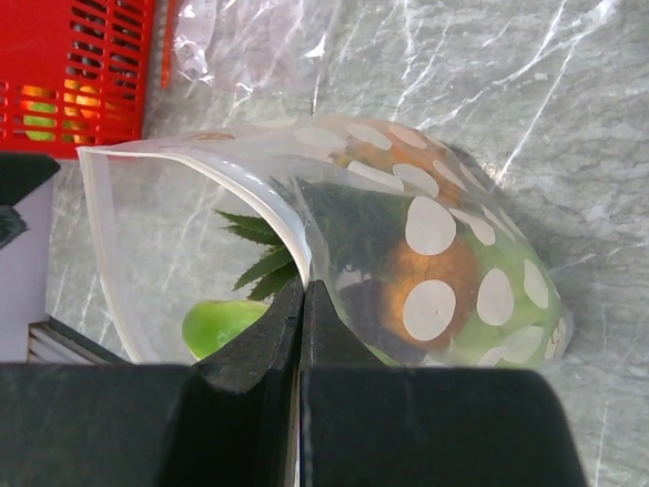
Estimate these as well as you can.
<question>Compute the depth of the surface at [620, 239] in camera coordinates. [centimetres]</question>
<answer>29.4 centimetres</answer>
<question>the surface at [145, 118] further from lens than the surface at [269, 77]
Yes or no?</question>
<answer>Yes</answer>
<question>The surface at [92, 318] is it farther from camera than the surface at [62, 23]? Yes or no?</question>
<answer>Yes</answer>
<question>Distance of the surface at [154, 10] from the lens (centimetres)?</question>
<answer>54.7 centimetres</answer>
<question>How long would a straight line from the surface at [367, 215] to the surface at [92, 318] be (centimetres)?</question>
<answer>62.2 centimetres</answer>
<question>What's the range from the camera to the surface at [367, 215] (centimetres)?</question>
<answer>17.3 centimetres</answer>
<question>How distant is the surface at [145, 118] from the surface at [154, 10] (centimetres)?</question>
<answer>13.6 centimetres</answer>
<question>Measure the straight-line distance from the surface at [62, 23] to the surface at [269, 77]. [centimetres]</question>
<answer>22.8 centimetres</answer>
